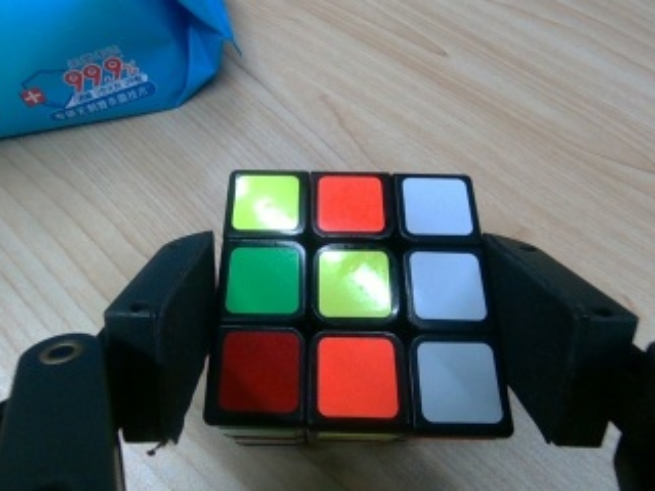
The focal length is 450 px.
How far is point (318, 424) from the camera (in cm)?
7.0
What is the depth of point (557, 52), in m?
0.203
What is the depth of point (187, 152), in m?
0.176
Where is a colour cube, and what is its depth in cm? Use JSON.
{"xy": [357, 350], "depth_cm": 7.5}
